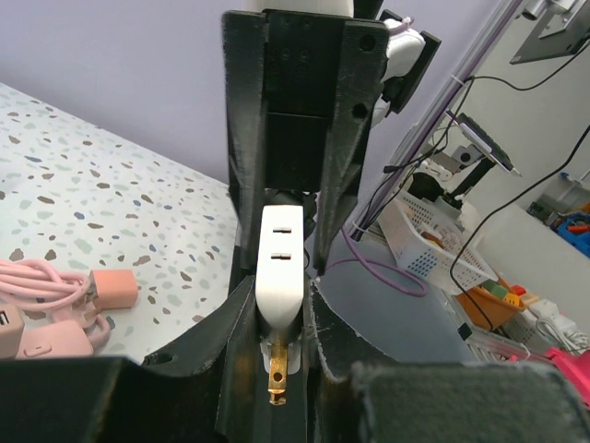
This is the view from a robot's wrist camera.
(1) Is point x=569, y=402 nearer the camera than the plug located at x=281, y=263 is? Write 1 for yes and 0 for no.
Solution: 1
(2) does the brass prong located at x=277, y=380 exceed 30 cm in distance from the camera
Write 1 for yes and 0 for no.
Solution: 0
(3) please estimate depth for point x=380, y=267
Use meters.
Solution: approximately 0.83 m
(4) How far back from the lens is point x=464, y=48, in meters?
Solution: approximately 0.71 m
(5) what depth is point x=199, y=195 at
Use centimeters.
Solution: approximately 70 cm
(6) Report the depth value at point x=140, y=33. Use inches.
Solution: approximately 26 in
